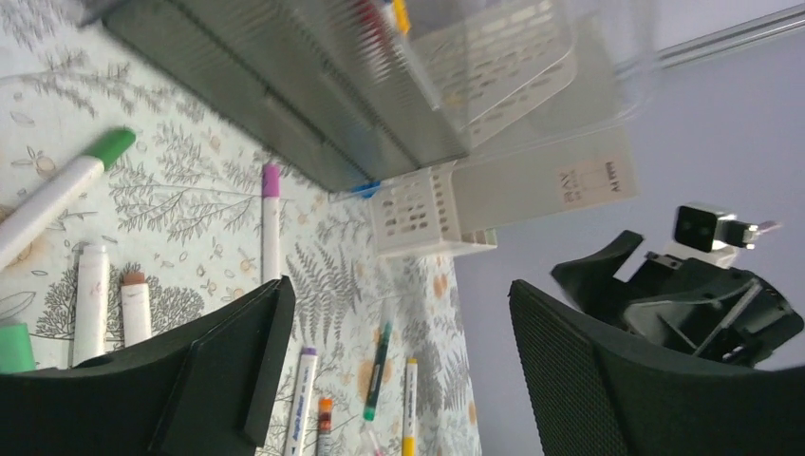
Which is nearer the right edge of the frame, the pink-capped marker at [272, 254] or the green marker at [43, 206]?
Answer:
the pink-capped marker
If a tracker's offset is estimated x minus true x (rightward positive), and it put the estimate on the pink-capped marker at [272, 254] when the truth was the green marker at [43, 206], is the offset negative or positive?
Answer:
positive
